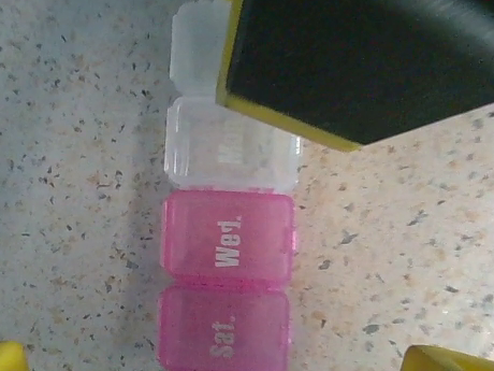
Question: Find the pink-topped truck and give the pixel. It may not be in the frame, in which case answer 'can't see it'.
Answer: can't see it

Question: Relative to my fingertips, how far to the side is the pill organiser located at x=227, y=267? Answer in a sentence. It may not be in the frame, in which case answer 'can't see it'.
Answer: Centering the tool tip on the pill organiser located at x=227, y=267 calls for a sideways translation of 0.4 centimeters to the right.

